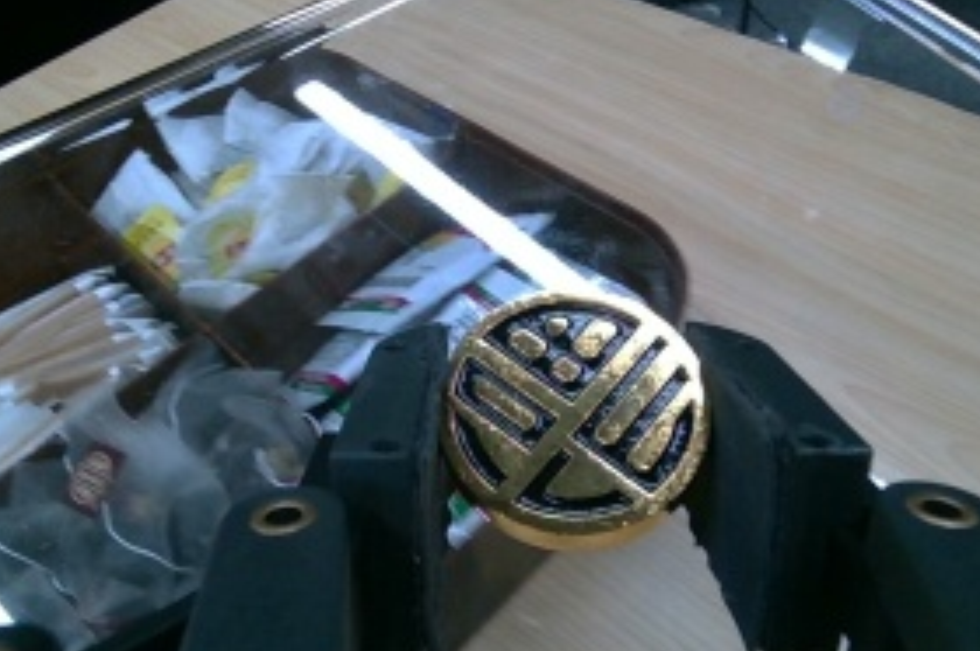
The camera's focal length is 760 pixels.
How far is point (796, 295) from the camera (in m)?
0.31
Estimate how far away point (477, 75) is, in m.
0.43
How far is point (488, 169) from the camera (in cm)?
29.8
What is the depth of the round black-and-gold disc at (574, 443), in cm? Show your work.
Real size ~ 3.1 cm
Edge pixels: (574, 295), (574, 547)
Size in pixels = 547 - 295 = 252 px
Depth = focal length * real size / size in pixels = 760 * 3.1 / 252 = 9.3 cm
